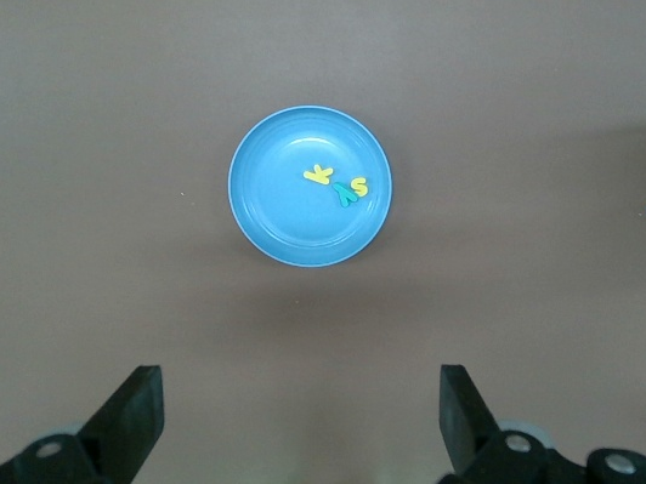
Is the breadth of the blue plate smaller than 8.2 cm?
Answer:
No.
